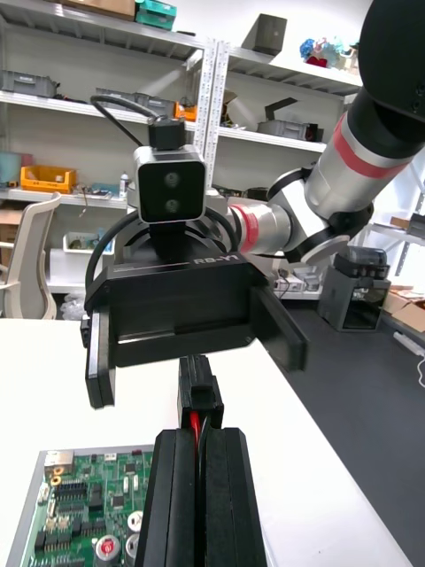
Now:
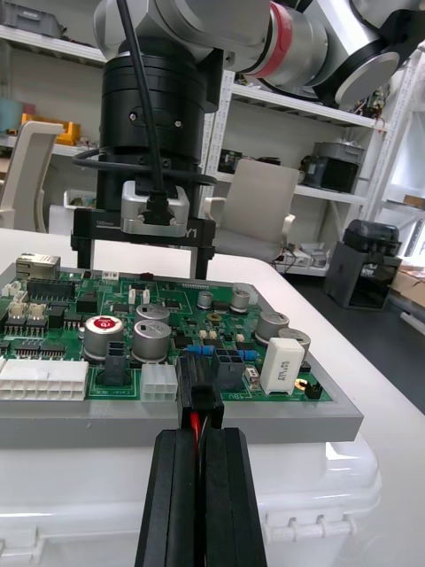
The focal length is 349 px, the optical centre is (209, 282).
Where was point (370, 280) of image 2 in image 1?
[362, 302]
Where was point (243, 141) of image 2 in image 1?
[232, 175]
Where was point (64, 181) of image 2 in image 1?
[62, 221]
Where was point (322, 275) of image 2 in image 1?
[316, 299]
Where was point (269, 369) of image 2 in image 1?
out of view
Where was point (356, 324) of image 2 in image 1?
[350, 348]
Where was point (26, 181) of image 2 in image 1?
[29, 253]
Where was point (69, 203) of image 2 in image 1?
[68, 246]
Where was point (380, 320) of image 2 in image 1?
[373, 341]
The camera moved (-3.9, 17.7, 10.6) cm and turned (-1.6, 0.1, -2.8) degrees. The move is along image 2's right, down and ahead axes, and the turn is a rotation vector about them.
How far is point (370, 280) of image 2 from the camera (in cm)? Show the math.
In image 1: (362, 302)
Lens distortion: small
Corrected for the turn = (362, 302) rotated by (1.6, -0.1, 2.8) degrees = (360, 300)
Parallax in y = 300 - 280 = 20 px
Pixels from centre = 300 - 282 = 18 px
Depth = (focal length * move down - pixels from centre * move ahead) / parallax = (349 * 17.7 - 18 * 10.6) / 20 = (6177.3 - 190.8) / 20 = 5986.5 / 20 = 299.3 cm
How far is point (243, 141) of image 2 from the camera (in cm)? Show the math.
In image 1: (232, 175)
Lens distortion: small
Corrected for the turn = (232, 175) rotated by (1.6, -0.1, 2.8) degrees = (237, 166)
Parallax in y = 166 - 141 = 25 px
Pixels from centre = 166 - 282 = -116 px
Depth = (focal length * move down - pixels from centre * move ahead) / parallax = (349 * 17.7 - (-116) * 10.6) / 25 = (6177.3 - (-1229.6)) / 25 = 7406.9 / 25 = 296.3 cm
